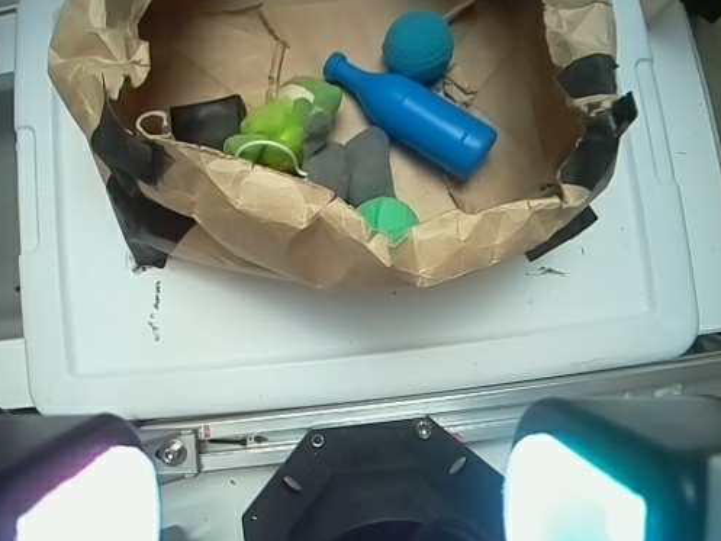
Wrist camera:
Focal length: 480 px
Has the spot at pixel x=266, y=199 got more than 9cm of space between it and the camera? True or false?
true
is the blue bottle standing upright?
no, it's lying on its side.
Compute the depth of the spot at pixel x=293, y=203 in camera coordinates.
approximately 18.5cm
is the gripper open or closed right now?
it's open, with a wide gap between the two fingers.
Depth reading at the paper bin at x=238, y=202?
approximately 18.5cm
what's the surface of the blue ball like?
dimpled all over
